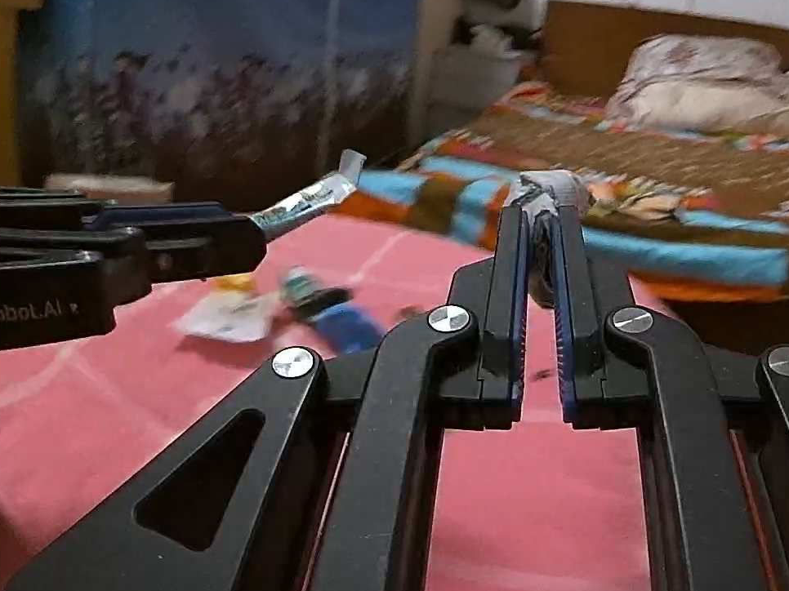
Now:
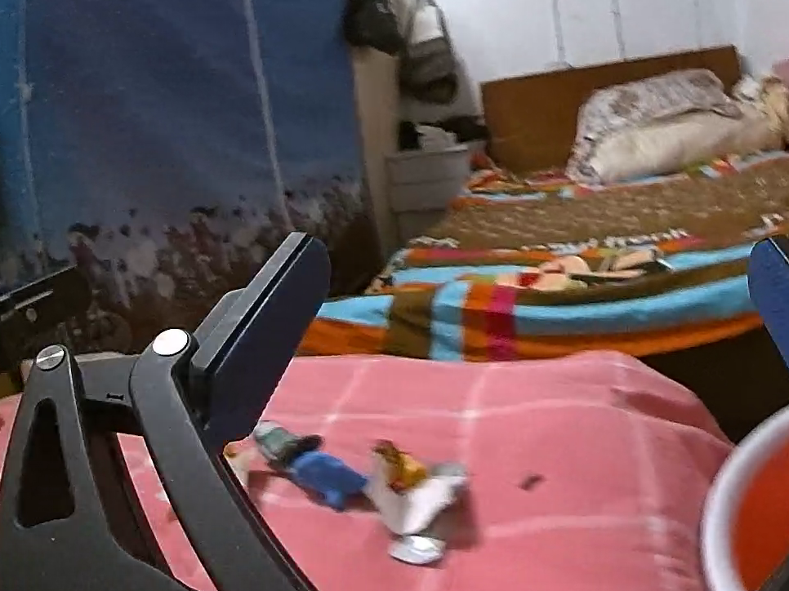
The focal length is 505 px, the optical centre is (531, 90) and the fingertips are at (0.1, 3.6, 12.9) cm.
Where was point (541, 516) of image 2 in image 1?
[542, 409]
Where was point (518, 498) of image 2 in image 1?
[532, 388]
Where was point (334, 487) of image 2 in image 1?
[355, 341]
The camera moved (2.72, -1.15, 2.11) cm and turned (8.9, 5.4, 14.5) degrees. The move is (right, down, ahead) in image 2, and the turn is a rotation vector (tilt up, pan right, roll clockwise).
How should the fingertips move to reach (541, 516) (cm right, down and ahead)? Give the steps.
Same point in image 1: (542, 409)
Lens distortion: too large to triangulate
Estimated depth ≈ 17.7 cm
Right of the camera ≈ 0.5 cm
Down from the camera ≈ 20.5 cm
Offset = (right, down, depth) − fingertips = (0.5, 20.5, 17.7) − (0.1, 3.6, 12.9) = (0.4, 16.9, 4.8) cm
If I closed now, would that point be between the fingertips? no
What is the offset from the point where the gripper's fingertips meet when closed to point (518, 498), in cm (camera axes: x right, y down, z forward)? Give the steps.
Same point in image 1: (532, 388)
Lens distortion: too large to triangulate
Estimated depth ≈ 19.2 cm
Right of the camera ≈ -0.7 cm
Down from the camera ≈ 20.6 cm
Offset = (right, down, depth) − fingertips = (-0.7, 20.6, 19.2) − (0.1, 3.6, 12.9) = (-0.8, 17.0, 6.3) cm
If I closed now, would that point be between the fingertips? no
